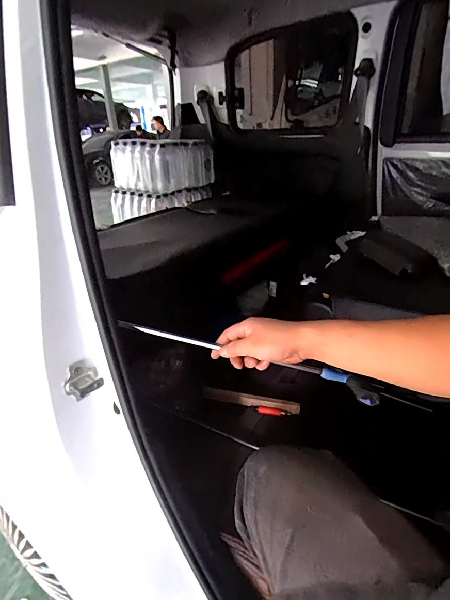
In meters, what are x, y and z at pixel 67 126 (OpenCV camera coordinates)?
(-0.185, -0.204, 0.395)

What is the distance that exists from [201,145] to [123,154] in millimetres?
369

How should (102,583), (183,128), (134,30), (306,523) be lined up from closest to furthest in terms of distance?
1. (306,523)
2. (102,583)
3. (134,30)
4. (183,128)

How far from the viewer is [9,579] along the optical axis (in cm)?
108.9

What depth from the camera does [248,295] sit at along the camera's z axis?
137.0cm

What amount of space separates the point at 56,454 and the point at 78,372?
190mm

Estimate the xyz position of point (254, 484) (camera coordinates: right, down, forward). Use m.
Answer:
(0.053, 0.328, 0.596)

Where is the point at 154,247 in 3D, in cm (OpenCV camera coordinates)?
(-19.8, -14.7, 93.4)

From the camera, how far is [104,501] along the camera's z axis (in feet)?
1.935

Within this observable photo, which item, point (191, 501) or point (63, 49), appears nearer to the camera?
point (63, 49)

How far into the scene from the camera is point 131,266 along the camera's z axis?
2.593ft

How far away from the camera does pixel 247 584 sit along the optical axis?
63.0cm

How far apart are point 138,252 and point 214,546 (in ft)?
2.184

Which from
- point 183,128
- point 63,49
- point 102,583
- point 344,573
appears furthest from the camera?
point 183,128

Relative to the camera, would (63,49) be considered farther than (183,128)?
No

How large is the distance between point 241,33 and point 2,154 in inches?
51.36

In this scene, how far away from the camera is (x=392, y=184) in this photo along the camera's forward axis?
139.9cm

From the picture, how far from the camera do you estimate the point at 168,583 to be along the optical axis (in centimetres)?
60.3

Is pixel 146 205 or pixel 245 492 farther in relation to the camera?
pixel 146 205

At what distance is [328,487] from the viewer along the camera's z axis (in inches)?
21.08

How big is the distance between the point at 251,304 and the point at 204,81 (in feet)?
3.584

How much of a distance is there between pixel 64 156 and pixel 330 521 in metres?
0.598

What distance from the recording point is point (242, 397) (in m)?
0.924
